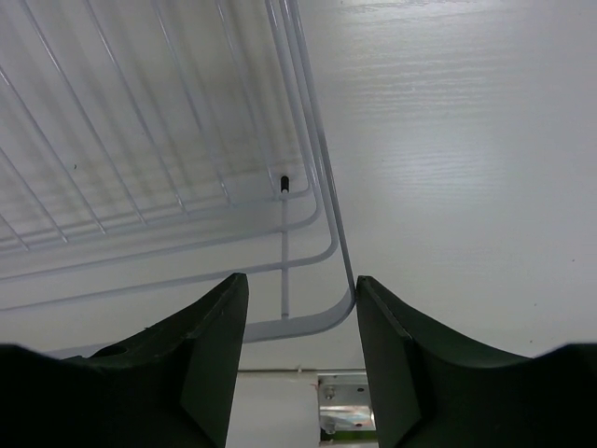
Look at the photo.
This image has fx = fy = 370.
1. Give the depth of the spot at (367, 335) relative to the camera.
The z-distance from the camera to the spot at (367, 335) is 12 cm.
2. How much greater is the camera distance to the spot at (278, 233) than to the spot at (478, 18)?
The depth gap between the spot at (478, 18) and the farther spot at (278, 233) is 8 cm.
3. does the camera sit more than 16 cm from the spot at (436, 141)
yes
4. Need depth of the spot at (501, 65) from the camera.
The distance from the camera to the spot at (501, 65) is 20 cm.
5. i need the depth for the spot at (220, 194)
From the viewpoint of this photo, the spot at (220, 194) is 25 cm away.
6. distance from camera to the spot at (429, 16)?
The range from the camera to the spot at (429, 16) is 19 cm.
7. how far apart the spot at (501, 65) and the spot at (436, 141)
The actual distance between the spot at (501, 65) and the spot at (436, 141) is close to 5 cm.
